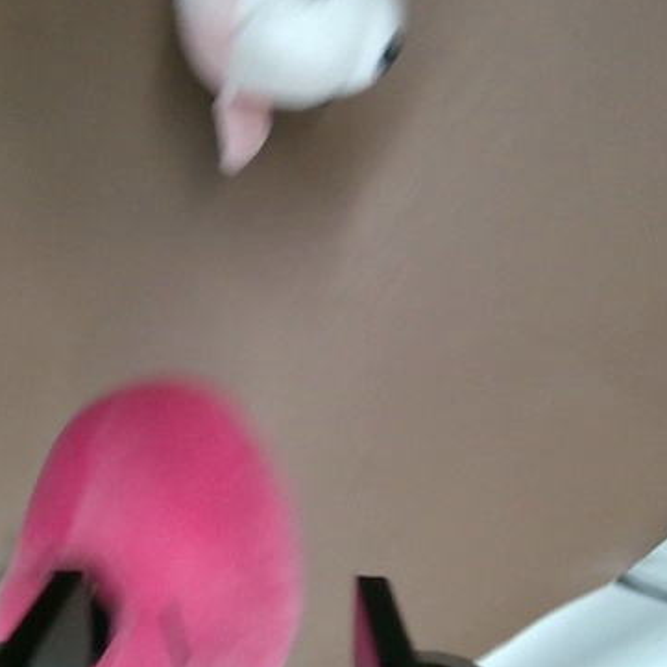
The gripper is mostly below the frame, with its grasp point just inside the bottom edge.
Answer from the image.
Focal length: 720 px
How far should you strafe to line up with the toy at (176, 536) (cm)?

Best guess: 1.1cm left.

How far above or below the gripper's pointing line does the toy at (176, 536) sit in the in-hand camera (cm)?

Offset is 2.0cm up.

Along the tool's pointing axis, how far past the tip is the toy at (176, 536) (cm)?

1.1cm or so.

